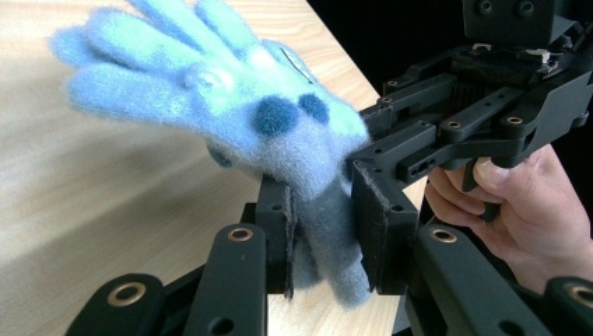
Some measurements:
range to the spot at 411,226 (cm) = 7.1
far object the spot at 119,322 vs the spot at 344,198 = spot at 344,198
camera depth of the glove at 231,114 (cm) = 9.5
more distant: the spot at 260,86 or the spot at 245,193 = spot at 245,193
the spot at 232,258 vs the spot at 136,167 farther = spot at 136,167
